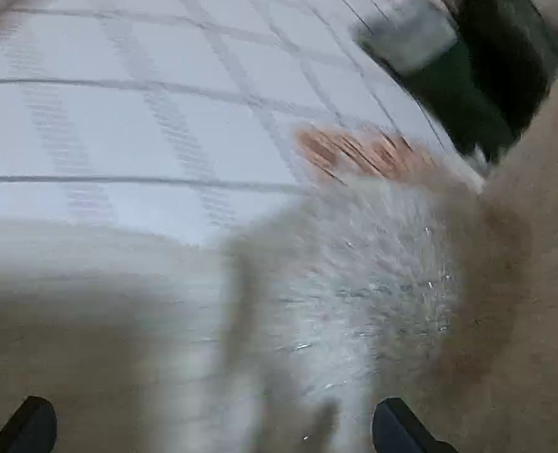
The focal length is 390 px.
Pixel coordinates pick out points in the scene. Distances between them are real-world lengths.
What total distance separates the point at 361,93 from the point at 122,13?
16.1 cm

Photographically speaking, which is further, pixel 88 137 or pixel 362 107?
pixel 362 107

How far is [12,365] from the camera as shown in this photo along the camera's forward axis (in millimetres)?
107

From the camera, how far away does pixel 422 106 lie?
28.8cm

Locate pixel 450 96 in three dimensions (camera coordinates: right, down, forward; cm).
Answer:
(14.5, -11.1, 28.6)

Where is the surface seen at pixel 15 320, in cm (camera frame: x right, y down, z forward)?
(-9.6, 3.2, 11.3)

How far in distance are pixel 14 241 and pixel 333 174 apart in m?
0.162

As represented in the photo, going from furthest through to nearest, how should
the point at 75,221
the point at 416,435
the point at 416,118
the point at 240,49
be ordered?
the point at 416,118 → the point at 240,49 → the point at 75,221 → the point at 416,435

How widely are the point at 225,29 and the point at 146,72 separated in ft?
0.217

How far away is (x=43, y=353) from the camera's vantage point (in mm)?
114

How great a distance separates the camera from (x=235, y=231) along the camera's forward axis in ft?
0.563

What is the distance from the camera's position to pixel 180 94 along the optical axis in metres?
0.184

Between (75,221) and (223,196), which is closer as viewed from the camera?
(75,221)

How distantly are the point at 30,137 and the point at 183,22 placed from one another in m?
0.116

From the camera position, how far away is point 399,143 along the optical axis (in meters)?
0.252

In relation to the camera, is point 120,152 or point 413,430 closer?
point 413,430

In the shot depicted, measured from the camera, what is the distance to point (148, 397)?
0.126m

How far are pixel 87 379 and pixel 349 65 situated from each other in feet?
0.828

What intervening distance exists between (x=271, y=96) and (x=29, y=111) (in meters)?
0.127

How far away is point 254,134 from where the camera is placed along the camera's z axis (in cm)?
19.5

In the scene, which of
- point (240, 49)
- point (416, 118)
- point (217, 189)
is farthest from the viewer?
point (416, 118)

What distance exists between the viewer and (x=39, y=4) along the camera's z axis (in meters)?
0.165

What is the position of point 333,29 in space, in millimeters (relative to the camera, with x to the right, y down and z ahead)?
(47, -153, 268)
